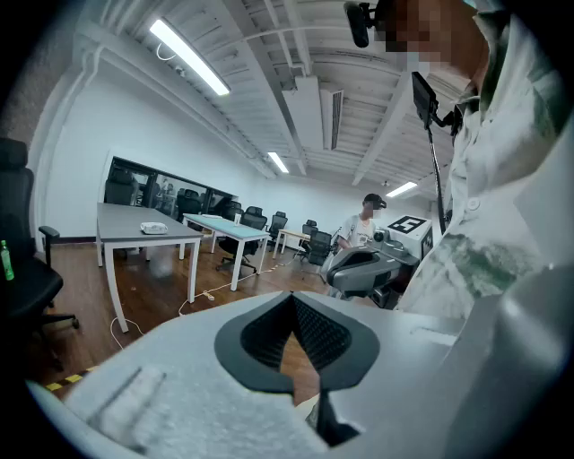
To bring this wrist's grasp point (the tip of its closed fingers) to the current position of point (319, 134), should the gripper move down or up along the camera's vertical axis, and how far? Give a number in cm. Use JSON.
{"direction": "up", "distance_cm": 160.5}

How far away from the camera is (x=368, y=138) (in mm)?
1986

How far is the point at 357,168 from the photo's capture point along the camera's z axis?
3.242 m

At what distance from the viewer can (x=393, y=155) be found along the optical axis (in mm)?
2156

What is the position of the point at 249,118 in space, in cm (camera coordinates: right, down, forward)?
(-77.2, -224.0, 226.5)

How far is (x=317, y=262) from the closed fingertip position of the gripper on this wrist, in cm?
235.8

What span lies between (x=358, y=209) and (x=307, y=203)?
159.4 cm

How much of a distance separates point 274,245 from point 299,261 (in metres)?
1.069

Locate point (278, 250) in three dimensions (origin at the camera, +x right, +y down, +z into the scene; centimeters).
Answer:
(-27.0, 65.9, 394.0)

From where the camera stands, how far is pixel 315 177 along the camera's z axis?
418.0cm

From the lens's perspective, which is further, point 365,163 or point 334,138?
point 365,163

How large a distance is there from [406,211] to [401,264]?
4.867 meters

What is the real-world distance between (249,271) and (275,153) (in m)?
2.348

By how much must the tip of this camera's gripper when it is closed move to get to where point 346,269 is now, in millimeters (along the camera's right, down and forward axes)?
(70, 1, 56)

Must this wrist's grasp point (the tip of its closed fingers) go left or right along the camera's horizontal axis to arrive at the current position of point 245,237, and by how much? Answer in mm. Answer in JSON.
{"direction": "left", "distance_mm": 488}

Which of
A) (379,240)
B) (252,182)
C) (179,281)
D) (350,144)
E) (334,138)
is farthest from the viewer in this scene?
(252,182)

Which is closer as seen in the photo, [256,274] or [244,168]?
[256,274]

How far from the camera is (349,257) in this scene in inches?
7.92

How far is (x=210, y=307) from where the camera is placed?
111.4 centimetres

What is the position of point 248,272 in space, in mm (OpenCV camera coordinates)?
(-643, 729, 2141)

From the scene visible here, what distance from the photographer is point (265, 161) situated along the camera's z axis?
3865mm

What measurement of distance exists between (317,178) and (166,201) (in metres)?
4.071

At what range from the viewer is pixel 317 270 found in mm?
3050

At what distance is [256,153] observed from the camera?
3481 mm

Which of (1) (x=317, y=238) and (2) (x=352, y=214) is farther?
(2) (x=352, y=214)

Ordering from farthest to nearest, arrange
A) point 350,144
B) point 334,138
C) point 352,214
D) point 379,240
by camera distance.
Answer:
point 352,214 → point 350,144 → point 334,138 → point 379,240

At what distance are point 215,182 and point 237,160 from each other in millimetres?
1010
